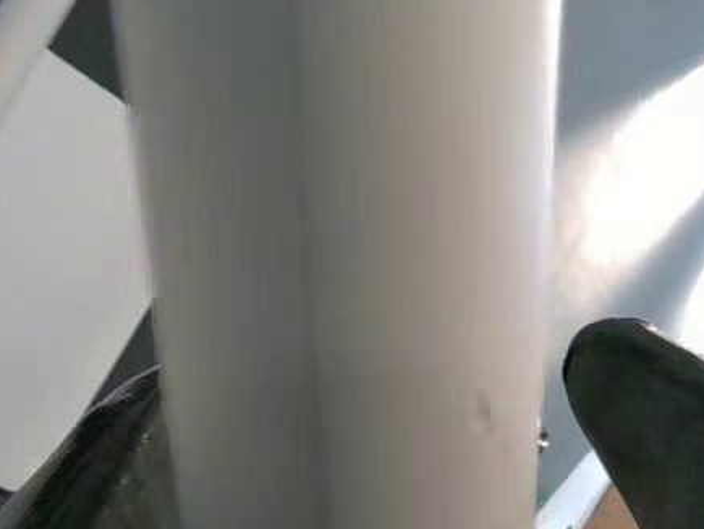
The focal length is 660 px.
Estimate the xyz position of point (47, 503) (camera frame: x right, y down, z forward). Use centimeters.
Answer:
(-2.9, 2.3, 6.0)

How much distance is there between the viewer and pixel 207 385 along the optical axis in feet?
0.205

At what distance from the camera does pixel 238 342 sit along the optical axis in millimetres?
60

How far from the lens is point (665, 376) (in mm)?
79

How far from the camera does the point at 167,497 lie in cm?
7.0

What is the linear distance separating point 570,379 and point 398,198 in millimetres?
57

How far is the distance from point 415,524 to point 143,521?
2.8 cm

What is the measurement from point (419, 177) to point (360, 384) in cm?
2.0

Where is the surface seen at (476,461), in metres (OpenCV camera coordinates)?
(0.012, 0.019, 0.063)

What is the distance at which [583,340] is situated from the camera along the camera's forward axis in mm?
98

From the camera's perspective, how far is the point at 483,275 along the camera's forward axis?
63 mm

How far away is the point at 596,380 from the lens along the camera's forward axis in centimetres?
9.5

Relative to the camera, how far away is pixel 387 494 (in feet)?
0.192

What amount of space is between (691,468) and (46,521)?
67 mm

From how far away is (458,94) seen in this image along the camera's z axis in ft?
0.201

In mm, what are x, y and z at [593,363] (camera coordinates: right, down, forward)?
(35, 15, 96)

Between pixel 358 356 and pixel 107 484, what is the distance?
2.9 centimetres

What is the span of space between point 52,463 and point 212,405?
2.0 centimetres
